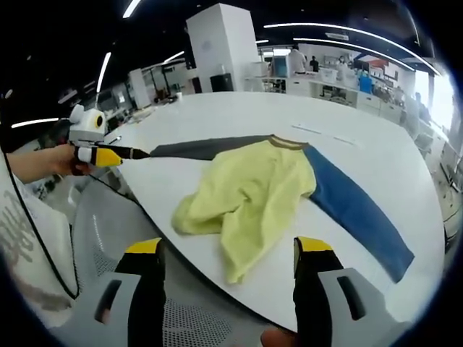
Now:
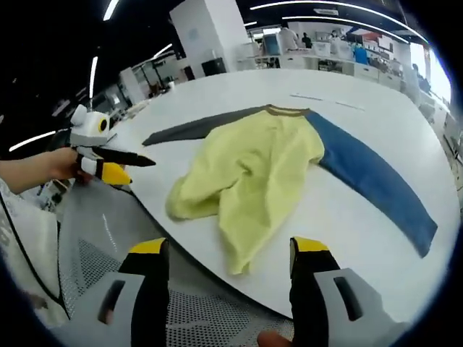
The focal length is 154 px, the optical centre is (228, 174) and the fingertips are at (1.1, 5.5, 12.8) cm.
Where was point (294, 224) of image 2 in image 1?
[282, 248]
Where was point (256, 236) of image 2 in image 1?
[250, 254]
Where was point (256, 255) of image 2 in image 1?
[249, 270]
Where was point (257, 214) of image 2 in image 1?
[253, 236]
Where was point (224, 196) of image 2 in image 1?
[227, 219]
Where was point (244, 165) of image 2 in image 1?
[245, 193]
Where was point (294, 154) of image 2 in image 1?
[290, 186]
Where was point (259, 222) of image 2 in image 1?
[254, 243]
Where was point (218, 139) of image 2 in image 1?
[223, 164]
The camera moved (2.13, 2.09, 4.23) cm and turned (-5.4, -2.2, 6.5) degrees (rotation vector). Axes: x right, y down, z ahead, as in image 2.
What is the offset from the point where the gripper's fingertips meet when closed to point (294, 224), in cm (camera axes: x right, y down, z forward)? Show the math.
In image 1: (282, 248)
Lens distortion: too large to triangulate
Depth ~ 19.0 cm
Right of the camera ~ 9.0 cm
Down from the camera ~ 6.9 cm
From the fingertips = (right, down, depth) - fingertips = (9.0, 6.9, 19.0) - (1.1, 5.5, 12.8) = (7.9, 1.4, 6.2) cm
Is that point where the fingertips would close? no
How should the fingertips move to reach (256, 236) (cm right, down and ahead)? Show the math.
In image 1: (250, 254)
Lens distortion: small
Without the rotation = (250, 254) rotated by (5.4, 2.2, -6.5) degrees = (263, 234)
Parallax in x = 263 - 256 = 7 px, too small to triangulate
Depth ~ 17.6 cm
Right of the camera ~ 3.4 cm
Down from the camera ~ 7.6 cm
From the fingertips = (right, down, depth) - fingertips = (3.4, 7.6, 17.6) - (1.1, 5.5, 12.8) = (2.3, 2.1, 4.8) cm
Is that point where the fingertips would close? no
